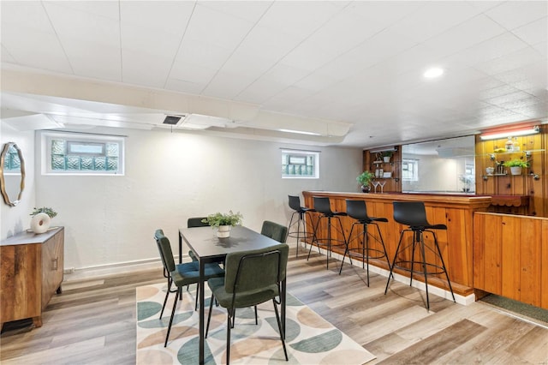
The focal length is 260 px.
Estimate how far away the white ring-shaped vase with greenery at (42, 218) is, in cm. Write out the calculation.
Opposite edges: (43, 206), (43, 233)
Actual size ≈ 29.8 cm
Apparent size = 233 - 206 = 27 px
Distance from the camera = focal length · actual size / apparent size = 260 · 29.8 / 27 = 287.0 cm
